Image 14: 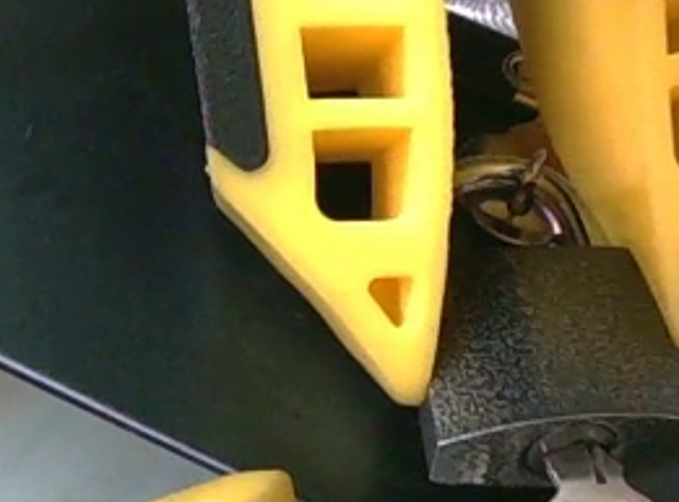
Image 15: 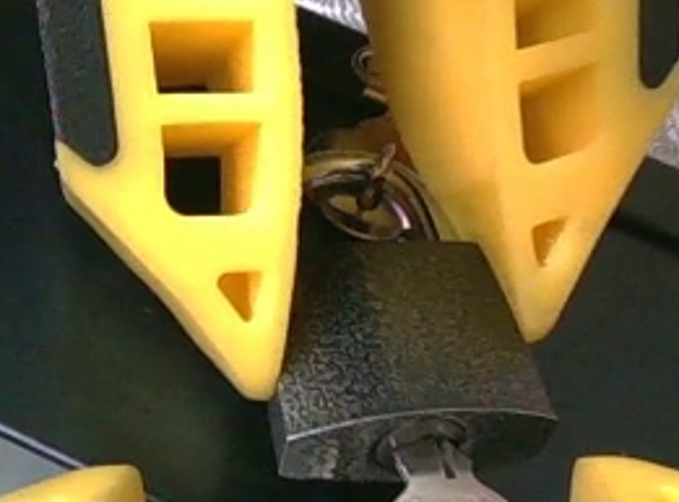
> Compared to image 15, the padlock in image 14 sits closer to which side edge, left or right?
right
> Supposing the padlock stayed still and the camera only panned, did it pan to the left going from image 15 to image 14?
yes
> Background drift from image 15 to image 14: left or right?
right
